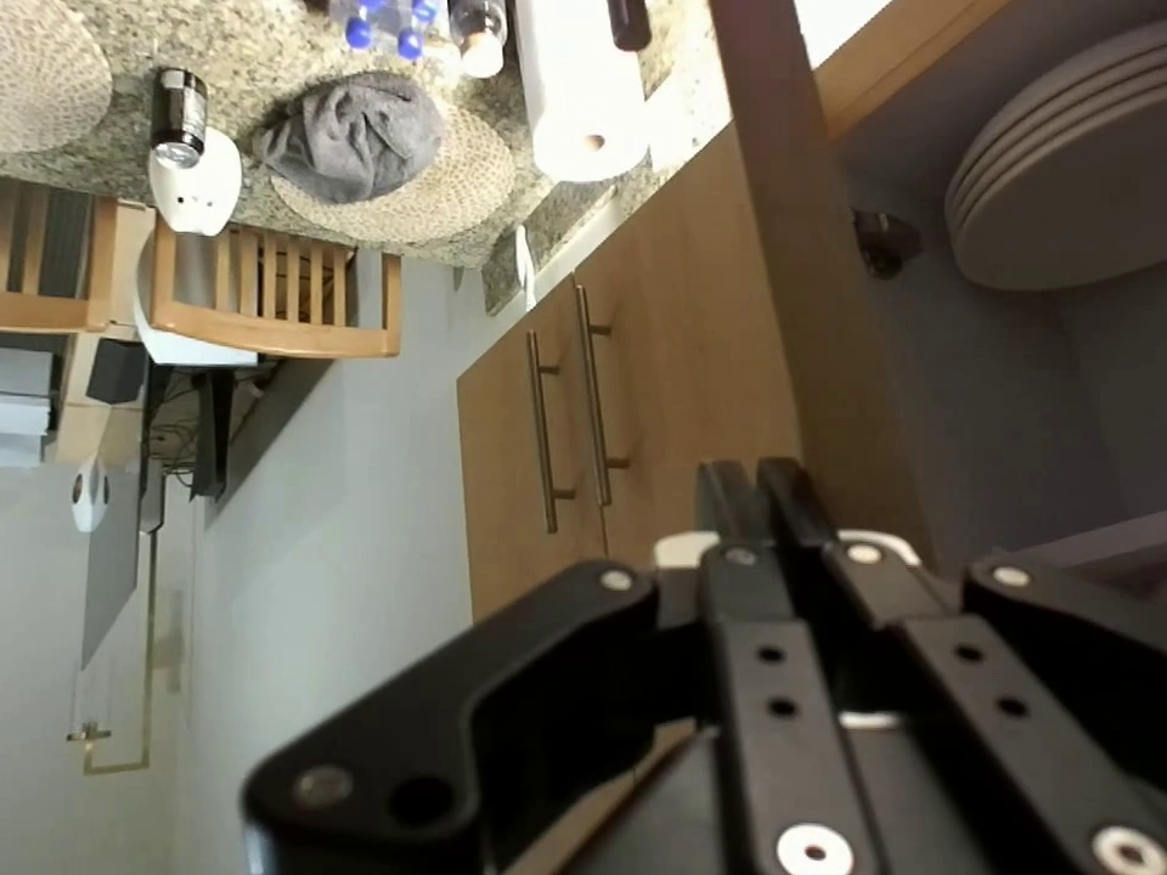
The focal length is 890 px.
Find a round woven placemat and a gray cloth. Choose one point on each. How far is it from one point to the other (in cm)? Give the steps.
Round woven placemat: at (478, 175), depth ≈ 144.5 cm
Gray cloth: at (359, 133), depth ≈ 124.4 cm
Difference across the image ≈ 13.9 cm
Depth difference = 144.5 - 124.4 = 20.1 cm
Distance = sqrt(difference across the image^2 + depth difference^2) = sqrt(13.9^2 + 20.1^2) = 24.4 cm
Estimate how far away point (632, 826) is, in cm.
8.3
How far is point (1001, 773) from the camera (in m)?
0.081
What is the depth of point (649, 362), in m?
0.736
